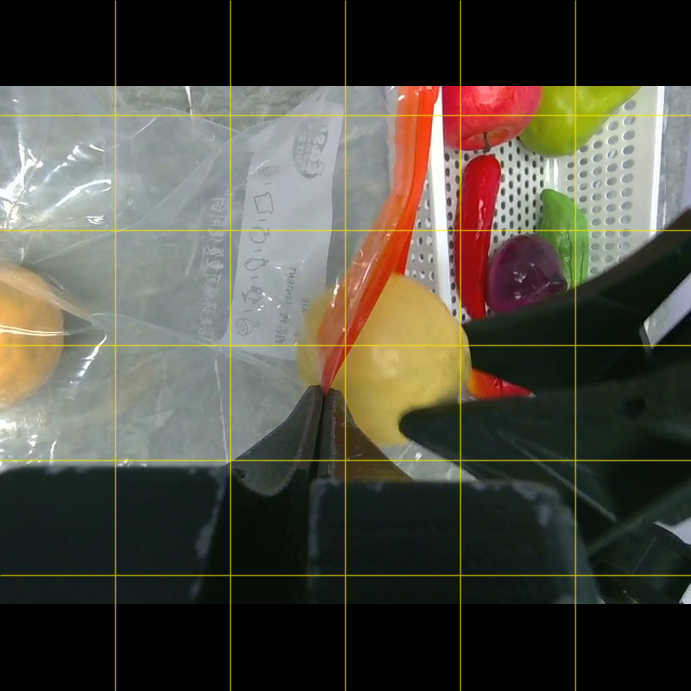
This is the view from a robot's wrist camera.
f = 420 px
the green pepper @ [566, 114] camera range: 33.3 cm
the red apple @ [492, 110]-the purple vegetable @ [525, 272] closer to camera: The red apple
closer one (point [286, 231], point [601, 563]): Point [286, 231]
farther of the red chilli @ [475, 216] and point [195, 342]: The red chilli @ [475, 216]
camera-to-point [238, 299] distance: 29.4 cm
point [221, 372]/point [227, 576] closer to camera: Point [227, 576]
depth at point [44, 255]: 23.8 cm
